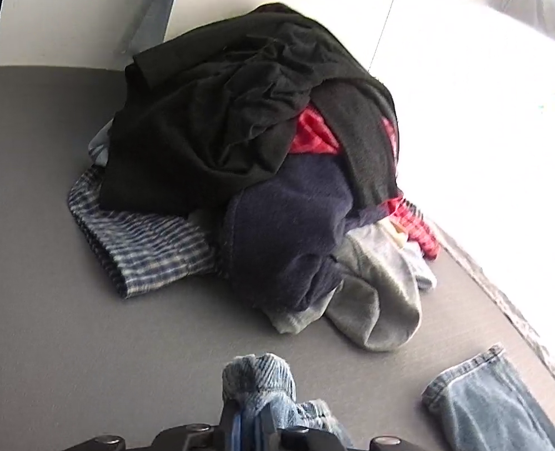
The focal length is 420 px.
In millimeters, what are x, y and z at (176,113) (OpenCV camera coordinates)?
(-99, -117, 403)

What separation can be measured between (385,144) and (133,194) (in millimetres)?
290

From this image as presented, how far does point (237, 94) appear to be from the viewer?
39.0 cm

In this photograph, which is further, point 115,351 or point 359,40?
point 359,40

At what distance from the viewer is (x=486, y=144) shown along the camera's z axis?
653mm

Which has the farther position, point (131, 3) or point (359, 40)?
point (359, 40)

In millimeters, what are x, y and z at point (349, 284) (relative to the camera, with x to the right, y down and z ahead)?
(72, 57, 408)

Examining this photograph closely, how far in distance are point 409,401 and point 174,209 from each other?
0.975 ft

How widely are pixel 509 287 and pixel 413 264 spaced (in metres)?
0.23

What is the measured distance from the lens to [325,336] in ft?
1.27

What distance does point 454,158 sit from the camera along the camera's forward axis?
69.8 centimetres

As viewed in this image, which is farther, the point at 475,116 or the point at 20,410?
the point at 475,116

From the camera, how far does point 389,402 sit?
0.34 m

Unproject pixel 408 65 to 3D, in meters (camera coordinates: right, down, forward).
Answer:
(0.246, -0.312, 0.719)

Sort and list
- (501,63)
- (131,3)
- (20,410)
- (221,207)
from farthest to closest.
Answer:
(501,63), (131,3), (221,207), (20,410)

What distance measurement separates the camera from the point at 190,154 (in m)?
0.38

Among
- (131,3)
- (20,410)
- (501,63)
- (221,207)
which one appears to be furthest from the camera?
(501,63)

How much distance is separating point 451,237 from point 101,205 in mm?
583

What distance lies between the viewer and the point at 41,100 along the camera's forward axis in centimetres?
51.9

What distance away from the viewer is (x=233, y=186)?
1.228 feet

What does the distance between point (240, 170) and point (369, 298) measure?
0.17 m

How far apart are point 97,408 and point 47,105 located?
1.551 feet

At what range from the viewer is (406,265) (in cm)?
43.2
